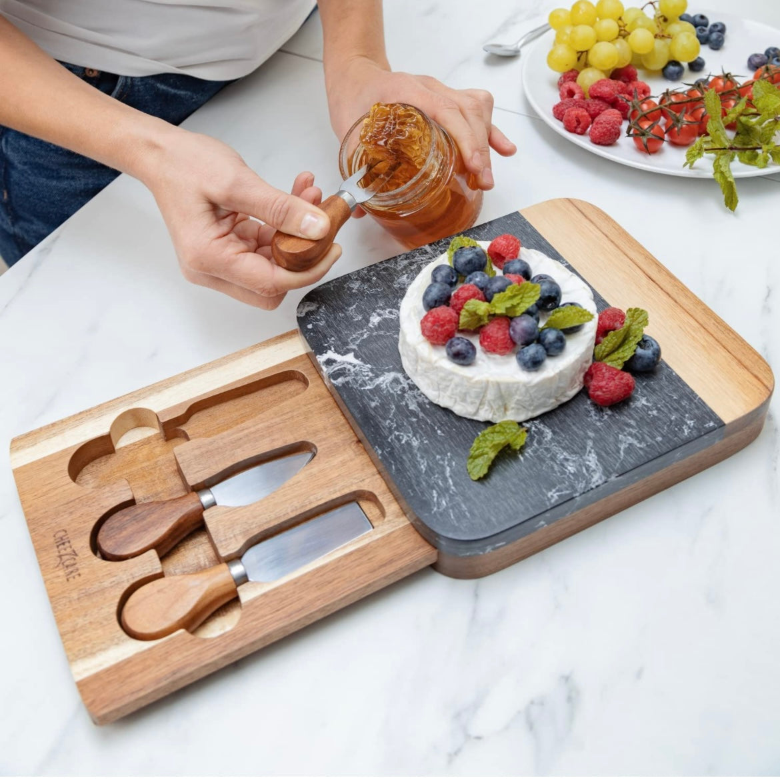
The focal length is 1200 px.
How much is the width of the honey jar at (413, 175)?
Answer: Approx. 6.6 cm.
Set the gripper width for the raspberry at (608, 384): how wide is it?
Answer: Approx. 2.1 cm.
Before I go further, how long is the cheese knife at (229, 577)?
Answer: Approx. 13.3 cm.
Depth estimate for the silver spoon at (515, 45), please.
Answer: Approx. 92.1 cm.
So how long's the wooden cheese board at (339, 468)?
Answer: Approx. 38.8 cm.
